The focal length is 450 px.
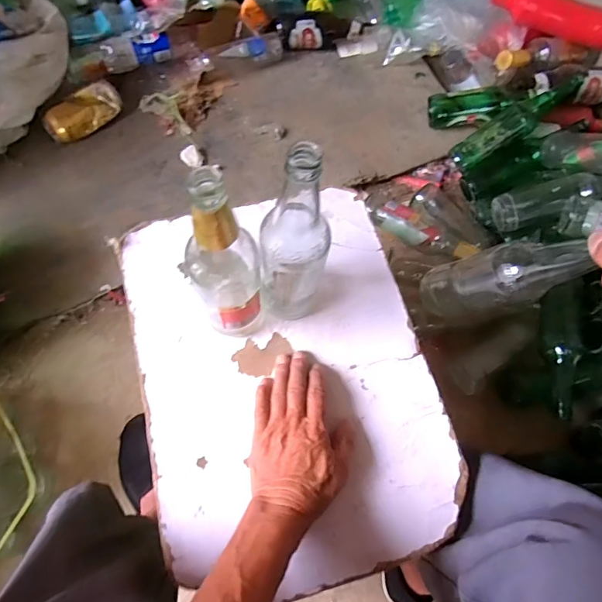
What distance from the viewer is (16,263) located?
824 mm

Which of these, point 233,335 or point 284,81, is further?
point 284,81

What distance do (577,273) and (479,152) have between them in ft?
1.82

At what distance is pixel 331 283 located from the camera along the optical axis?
1.850 feet

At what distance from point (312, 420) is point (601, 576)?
261 mm

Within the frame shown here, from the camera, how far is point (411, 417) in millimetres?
514

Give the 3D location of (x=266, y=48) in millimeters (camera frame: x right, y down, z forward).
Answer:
(-78, -563, 997)

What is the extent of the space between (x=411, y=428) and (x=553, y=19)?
0.86 meters

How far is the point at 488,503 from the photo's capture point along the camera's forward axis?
469 millimetres

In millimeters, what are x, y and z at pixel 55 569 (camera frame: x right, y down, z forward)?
(-214, 235, 390)

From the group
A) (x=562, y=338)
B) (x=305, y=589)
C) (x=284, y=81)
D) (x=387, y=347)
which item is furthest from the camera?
(x=284, y=81)

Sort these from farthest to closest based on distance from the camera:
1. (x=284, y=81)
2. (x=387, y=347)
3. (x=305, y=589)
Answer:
(x=284, y=81)
(x=387, y=347)
(x=305, y=589)

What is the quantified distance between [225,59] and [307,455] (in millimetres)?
909

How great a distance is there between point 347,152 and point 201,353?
22.59 inches

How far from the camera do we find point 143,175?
2.969 feet

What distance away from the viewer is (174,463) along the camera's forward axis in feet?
1.57

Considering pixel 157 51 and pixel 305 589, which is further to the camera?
pixel 157 51

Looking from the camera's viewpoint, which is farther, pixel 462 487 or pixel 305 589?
pixel 462 487

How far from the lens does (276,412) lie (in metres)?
0.48

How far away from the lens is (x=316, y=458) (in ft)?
1.47

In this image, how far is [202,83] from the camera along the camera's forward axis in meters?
0.97

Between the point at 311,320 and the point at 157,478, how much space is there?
24.2 cm

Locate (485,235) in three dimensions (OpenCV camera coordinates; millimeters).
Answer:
(357, -127, 870)
